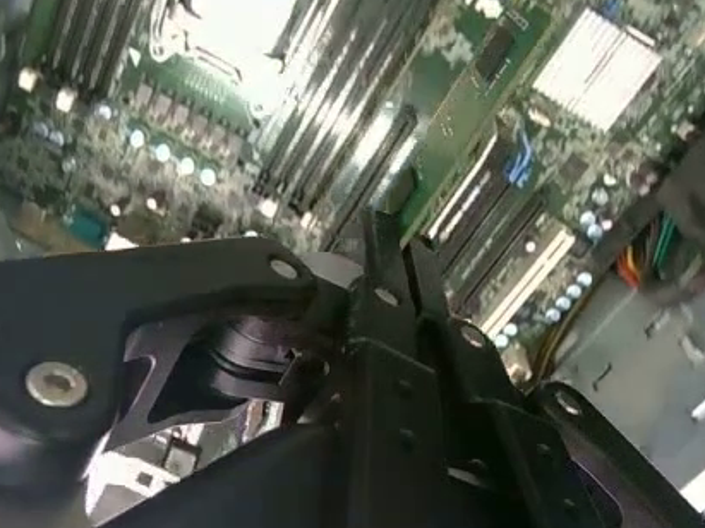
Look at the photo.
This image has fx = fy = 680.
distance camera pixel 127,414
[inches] 3.8 inches
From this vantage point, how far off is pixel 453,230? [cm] 36.9 centimeters
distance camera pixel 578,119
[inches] 13.4 inches
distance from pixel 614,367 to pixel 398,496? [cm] 28.9 centimeters
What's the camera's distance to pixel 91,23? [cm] 33.2 centimeters
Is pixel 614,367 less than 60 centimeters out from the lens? yes
